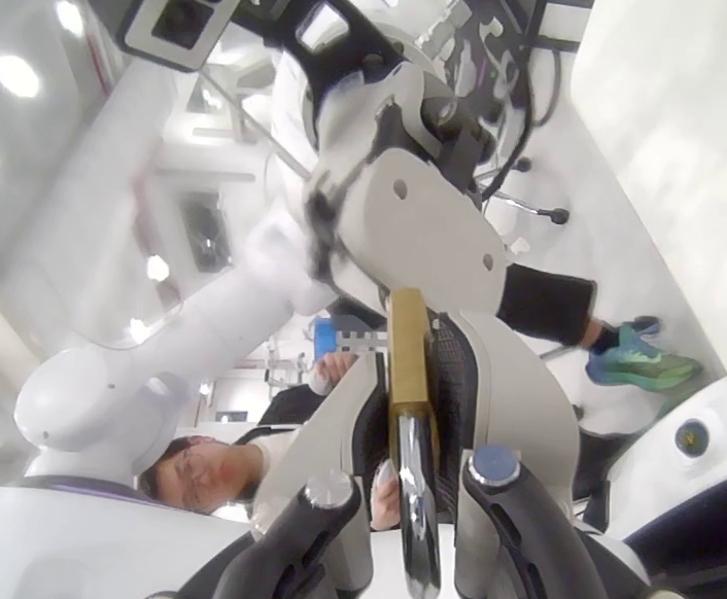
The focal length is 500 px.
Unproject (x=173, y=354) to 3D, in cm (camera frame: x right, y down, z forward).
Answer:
(-19.4, 5.8, 53.0)

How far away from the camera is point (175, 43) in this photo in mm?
180

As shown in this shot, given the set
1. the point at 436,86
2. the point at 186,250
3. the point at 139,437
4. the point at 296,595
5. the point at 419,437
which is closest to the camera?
the point at 296,595

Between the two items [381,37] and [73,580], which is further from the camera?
[73,580]

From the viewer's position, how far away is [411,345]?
0.113 meters

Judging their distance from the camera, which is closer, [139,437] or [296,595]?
[296,595]

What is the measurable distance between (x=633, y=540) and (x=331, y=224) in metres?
0.711

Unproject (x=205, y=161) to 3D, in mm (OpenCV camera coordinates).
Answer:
(-1385, -1210, 4750)

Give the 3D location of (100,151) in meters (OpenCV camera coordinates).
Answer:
(-2.058, -1.148, 4.278)

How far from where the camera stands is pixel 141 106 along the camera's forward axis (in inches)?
181.33

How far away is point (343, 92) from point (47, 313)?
12.912 feet

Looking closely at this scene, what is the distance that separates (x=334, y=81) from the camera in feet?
0.800

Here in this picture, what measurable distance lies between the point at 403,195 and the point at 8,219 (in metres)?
4.237

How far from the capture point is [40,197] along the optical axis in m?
3.906

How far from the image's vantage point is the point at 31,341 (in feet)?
10.142

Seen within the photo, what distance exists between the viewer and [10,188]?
11.981 feet

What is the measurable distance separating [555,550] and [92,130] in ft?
16.516

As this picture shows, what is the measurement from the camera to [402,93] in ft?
0.627

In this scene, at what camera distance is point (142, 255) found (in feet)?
14.828

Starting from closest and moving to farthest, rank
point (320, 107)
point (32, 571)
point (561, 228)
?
point (320, 107)
point (32, 571)
point (561, 228)

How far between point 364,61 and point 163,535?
1.187 feet

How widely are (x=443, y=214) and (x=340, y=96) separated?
0.339 feet

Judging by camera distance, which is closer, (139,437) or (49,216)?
(139,437)
